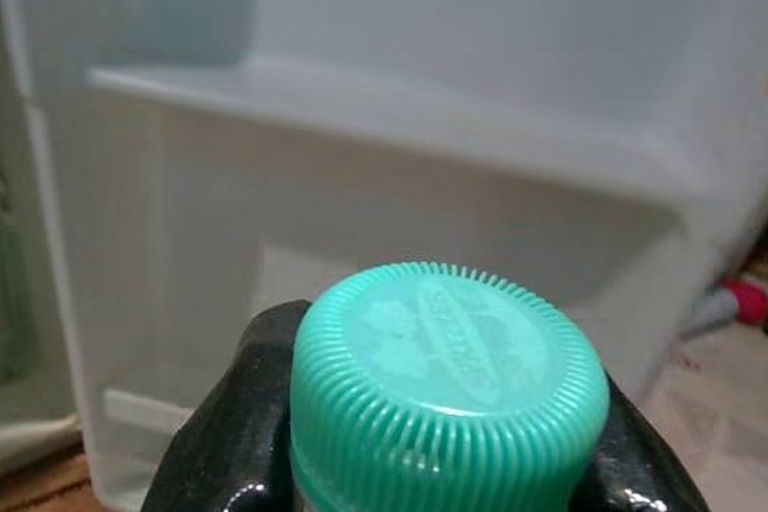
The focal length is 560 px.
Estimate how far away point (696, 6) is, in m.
0.258
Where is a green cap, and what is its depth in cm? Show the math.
Position in the image: (448, 394)
Edges: (296, 353), (579, 479)
Apparent size = sqrt((579 - 296)^2 + (479 - 353)^2) = 310 px
Physical size ≈ 3.3 cm
Distance from the camera = focal length * physical size / apparent size = 560 * 3.3 / 310 = 6.0 cm
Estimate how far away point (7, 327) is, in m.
0.539
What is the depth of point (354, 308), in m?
0.065
